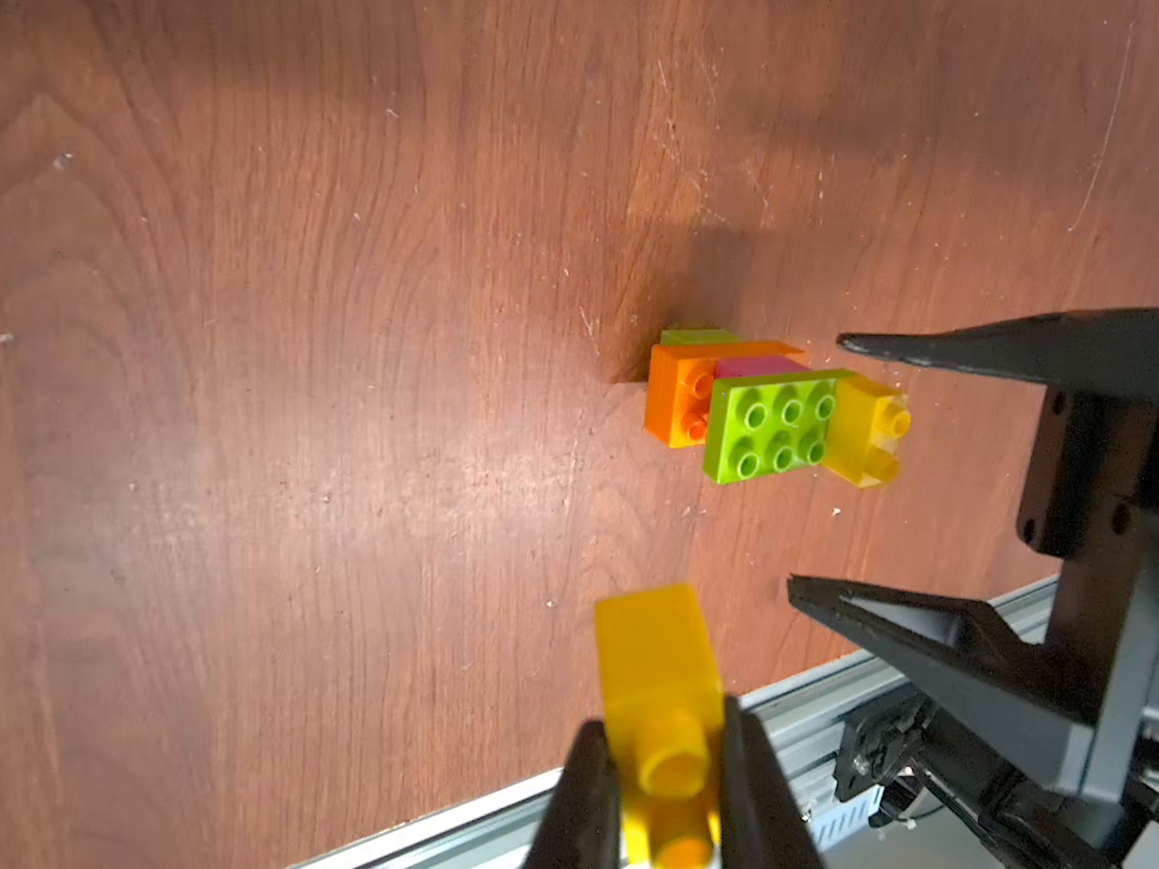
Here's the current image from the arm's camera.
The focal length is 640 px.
<question>Looking at the gripper camera image, is the seated yellow brick near (871, 417) narrower than 5 centimeters?</question>
<answer>Yep</answer>
<question>In the camera's frame, what displacement brings the green block near (771, 414) to where the seated yellow brick near (871, 417) is? Give left/right, up/down and forward/back. [cm] Roughly is fine.</question>
<answer>Right: 4 centimeters, down: 0 centimeters and back: 0 centimeters</answer>
